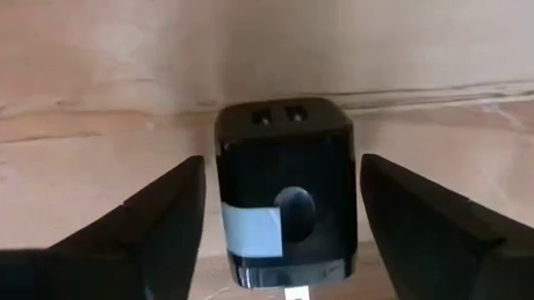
[request] Locate the black charger block with one point. Write "n/a" for anything that's not in the picture.
[reply] (284,190)
